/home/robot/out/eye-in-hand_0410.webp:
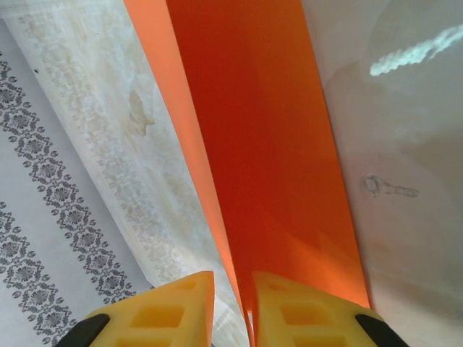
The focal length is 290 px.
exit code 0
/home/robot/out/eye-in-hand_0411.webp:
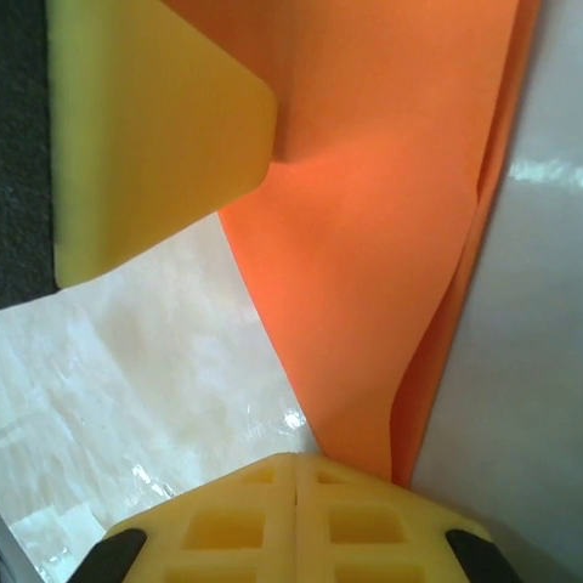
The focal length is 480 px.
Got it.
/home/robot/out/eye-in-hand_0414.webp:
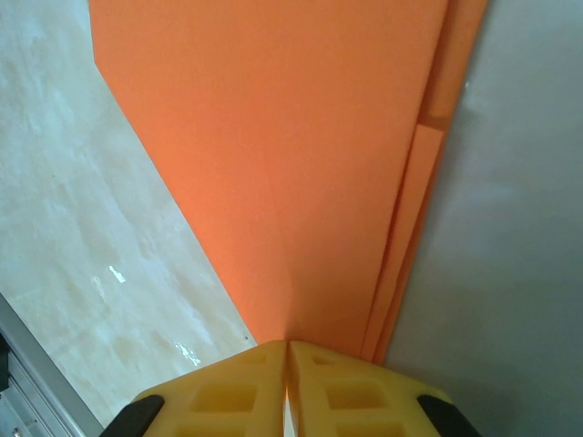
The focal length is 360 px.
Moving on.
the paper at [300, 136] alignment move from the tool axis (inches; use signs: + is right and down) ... (+0.0, -2.2)
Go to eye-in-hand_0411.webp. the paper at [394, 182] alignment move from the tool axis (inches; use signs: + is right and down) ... (+0.5, -2.3)
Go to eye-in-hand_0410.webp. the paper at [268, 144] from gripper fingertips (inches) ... 1.9
